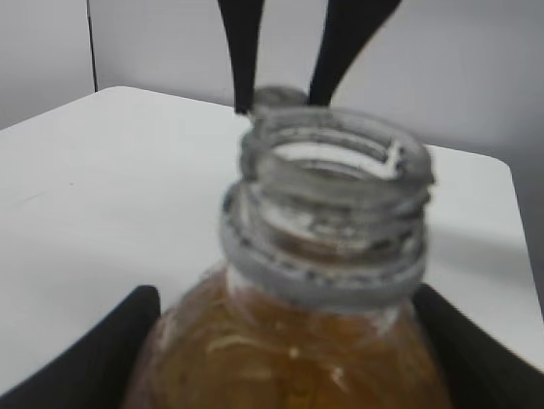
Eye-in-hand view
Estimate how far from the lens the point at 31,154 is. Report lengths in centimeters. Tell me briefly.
Roughly 51.6 centimetres from the viewpoint.

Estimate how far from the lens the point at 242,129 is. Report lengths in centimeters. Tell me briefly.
Roughly 61.4 centimetres from the viewpoint.

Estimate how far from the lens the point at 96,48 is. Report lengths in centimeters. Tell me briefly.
Roughly 71.1 centimetres from the viewpoint.

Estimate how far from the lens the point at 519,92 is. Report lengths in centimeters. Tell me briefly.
Roughly 54.1 centimetres from the viewpoint.

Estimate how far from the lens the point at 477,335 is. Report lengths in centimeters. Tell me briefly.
Roughly 9.4 centimetres from the viewpoint.

